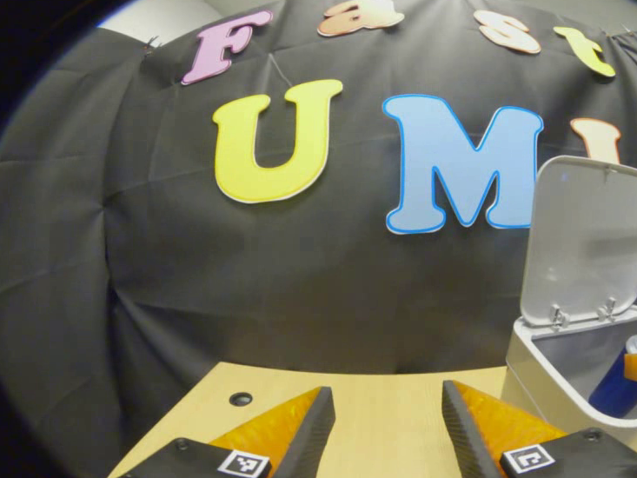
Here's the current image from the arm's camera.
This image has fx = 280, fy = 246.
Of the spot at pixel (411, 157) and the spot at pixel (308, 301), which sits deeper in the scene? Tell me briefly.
The spot at pixel (308, 301) sits farther back.
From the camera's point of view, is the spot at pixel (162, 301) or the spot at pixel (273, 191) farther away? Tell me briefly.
Farther: the spot at pixel (162, 301)
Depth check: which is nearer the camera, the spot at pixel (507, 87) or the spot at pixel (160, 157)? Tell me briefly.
The spot at pixel (507, 87), I think.
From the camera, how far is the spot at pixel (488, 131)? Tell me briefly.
I'd estimate 48.0 centimeters.
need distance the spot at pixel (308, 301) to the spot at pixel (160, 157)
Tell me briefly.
The distance is about 63.4 centimeters.
